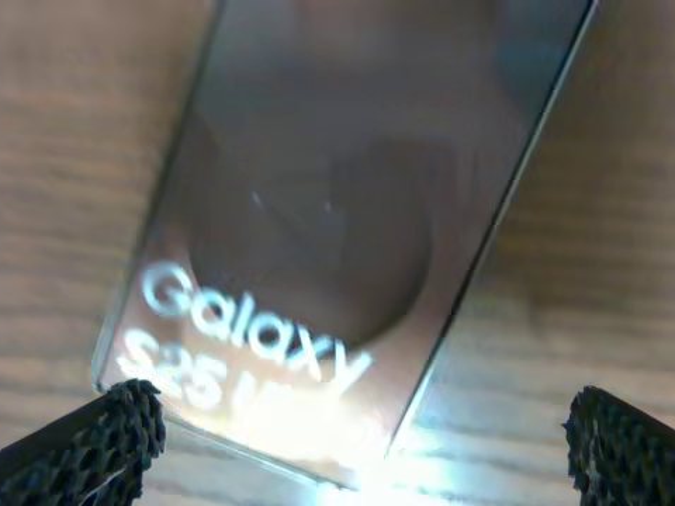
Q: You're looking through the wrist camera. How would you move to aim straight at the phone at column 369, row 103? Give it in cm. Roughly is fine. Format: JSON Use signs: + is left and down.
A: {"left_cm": 0, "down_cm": -6}
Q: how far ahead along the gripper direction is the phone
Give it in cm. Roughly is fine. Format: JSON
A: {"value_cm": 4}
